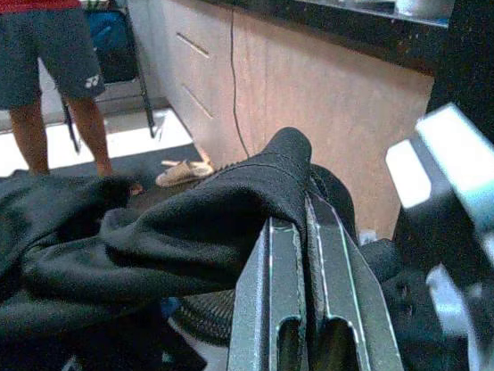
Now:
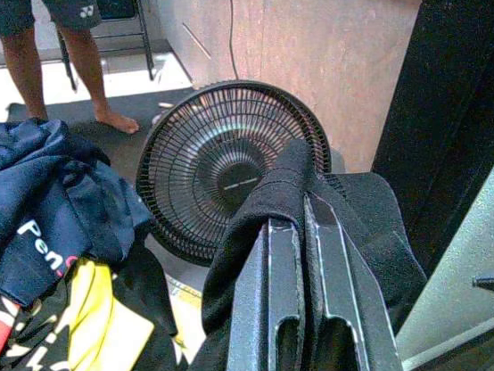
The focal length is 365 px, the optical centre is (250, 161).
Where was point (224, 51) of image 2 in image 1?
[226, 113]
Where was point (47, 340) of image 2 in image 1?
out of view
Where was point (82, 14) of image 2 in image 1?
[87, 85]
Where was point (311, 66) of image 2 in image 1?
[317, 136]
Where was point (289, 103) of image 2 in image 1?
hidden
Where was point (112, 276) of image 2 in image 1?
out of view
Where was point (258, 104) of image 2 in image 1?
hidden
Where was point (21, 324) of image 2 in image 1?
out of view
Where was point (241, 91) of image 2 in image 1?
hidden
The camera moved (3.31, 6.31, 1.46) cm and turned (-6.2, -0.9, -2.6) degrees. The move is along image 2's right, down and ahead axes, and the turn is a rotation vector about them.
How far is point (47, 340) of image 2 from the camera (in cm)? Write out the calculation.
Match in image 1: out of view, so can't triangulate
Depth ~ 24.3 cm
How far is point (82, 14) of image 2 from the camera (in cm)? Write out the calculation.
Match in image 1: (87, 85)
Lens distortion: small
Corrected for the turn = (87, 85) rotated by (6.2, 0.9, 2.6) degrees = (94, 36)
Parallax in y = 36 - 14 = 22 px
Pixels from centre = 36 - 161 = -125 px
Depth = (focal length * move down - pixels from centre * move ahead) / parallax = (365 * 6.31 - (-125) * 1.46) / 22 = (2303.15 - (-182.5)) / 22 = 2485.65 / 22 = 113.0 cm
